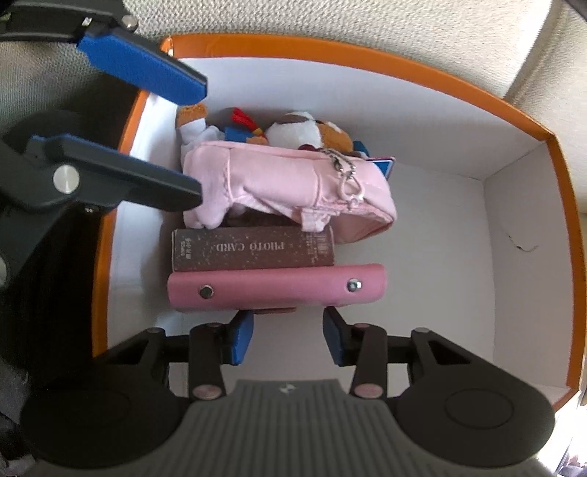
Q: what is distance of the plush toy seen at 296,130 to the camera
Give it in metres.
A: Roughly 0.160 metres
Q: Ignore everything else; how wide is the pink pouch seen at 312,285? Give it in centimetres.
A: Roughly 1.6 centimetres
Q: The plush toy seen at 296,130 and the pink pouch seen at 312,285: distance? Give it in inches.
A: Roughly 4.0 inches
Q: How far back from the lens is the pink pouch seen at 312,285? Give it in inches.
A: Roughly 4.4 inches
